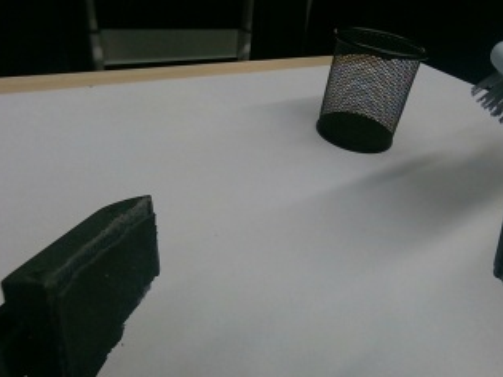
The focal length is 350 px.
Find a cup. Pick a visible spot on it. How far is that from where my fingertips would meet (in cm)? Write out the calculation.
Where the fingertips would meet: at (326, 205), depth ~ 11.2 cm
Cup: at (379, 58), depth ~ 29.1 cm
Ahead = object depth - fingertip depth = 29.1 - 11.2 = 17.9 cm
Right of the fingertips ~ 6.1 cm
Down from the fingertips ~ -11.3 cm
Total distance = sqrt(ahead**2 + right**2 + down**2) = sqrt(17.9**2 + 6.1**2 + (-11.3)**2) = 22.0 cm
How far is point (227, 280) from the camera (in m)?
0.194
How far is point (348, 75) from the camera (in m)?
0.310
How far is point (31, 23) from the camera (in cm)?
104.0
